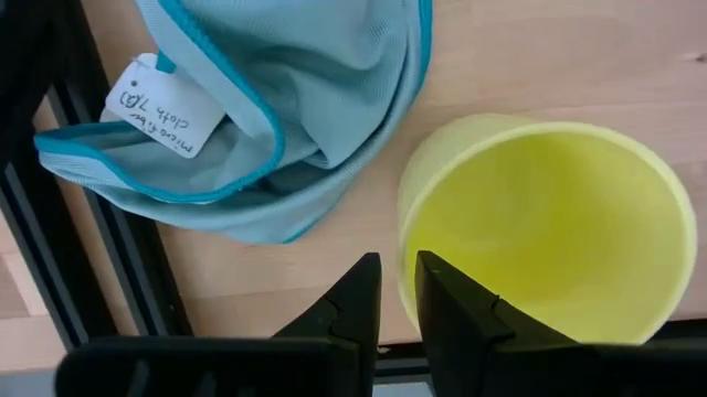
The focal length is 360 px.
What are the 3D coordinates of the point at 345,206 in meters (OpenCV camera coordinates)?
(-0.007, 0.003, 0.208)

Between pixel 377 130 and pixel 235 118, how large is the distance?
0.07 metres

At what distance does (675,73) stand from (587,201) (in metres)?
0.08

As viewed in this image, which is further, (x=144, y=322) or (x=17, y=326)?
(x=17, y=326)

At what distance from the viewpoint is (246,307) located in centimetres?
23.6

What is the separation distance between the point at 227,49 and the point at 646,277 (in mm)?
164

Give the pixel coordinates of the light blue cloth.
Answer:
[281,105]

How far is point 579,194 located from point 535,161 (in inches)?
1.16

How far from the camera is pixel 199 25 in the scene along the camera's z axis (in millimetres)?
104

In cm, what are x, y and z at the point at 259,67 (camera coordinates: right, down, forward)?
(-3.7, -5.1, 13.6)

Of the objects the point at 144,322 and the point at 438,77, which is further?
the point at 144,322

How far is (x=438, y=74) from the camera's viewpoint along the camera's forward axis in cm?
18.2

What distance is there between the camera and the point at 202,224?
169 mm

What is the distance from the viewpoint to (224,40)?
0.11 metres

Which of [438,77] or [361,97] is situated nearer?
[361,97]

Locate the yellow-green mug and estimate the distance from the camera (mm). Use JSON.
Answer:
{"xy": [548, 225], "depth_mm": 183}

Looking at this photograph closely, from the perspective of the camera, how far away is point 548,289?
0.517ft

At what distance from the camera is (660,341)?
20.8 centimetres

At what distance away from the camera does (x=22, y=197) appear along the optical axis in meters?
0.20
